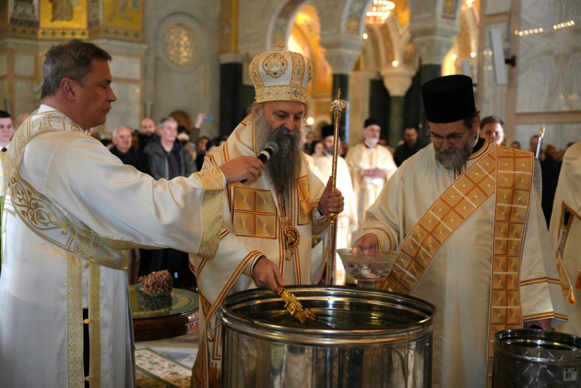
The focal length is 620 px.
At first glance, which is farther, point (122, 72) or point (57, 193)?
point (122, 72)

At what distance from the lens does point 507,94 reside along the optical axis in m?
7.67

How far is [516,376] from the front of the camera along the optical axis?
171 cm

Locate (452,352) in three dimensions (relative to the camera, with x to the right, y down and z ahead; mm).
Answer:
(661, 645, 2514)

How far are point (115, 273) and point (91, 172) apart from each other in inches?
17.2

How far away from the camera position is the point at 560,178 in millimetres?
3996

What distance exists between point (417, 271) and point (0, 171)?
13.2ft

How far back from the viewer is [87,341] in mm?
2123

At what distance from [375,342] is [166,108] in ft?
52.7

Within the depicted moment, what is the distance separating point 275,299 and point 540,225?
1.26m

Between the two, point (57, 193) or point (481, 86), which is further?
point (481, 86)

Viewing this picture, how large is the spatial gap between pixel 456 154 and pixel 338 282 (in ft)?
17.7

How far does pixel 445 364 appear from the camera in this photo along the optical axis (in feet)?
8.25

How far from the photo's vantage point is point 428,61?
1161cm

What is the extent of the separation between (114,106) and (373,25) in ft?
27.0

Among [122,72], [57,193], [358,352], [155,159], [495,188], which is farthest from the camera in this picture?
[122,72]

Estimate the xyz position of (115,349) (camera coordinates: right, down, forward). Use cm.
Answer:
(-62, 55, 220)

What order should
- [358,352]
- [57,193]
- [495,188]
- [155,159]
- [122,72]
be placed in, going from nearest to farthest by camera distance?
1. [358,352]
2. [57,193]
3. [495,188]
4. [155,159]
5. [122,72]

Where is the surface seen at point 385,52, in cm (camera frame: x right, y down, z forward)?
(290, -430, 1883)

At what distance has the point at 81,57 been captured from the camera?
2.08m

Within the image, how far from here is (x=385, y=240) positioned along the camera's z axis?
2.59 metres

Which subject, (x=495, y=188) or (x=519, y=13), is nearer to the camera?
(x=495, y=188)

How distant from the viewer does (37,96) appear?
16.2 metres
